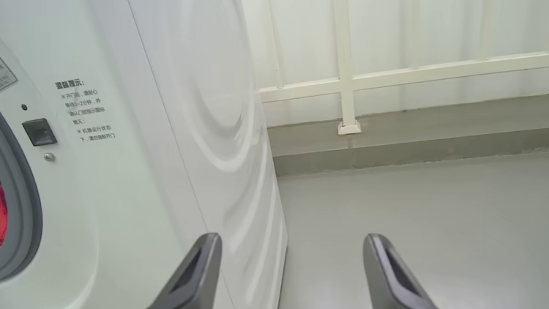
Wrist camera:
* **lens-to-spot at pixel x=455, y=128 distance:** 41.6in
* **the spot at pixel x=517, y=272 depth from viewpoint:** 25.1in
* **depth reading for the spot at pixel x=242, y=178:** 20.2in
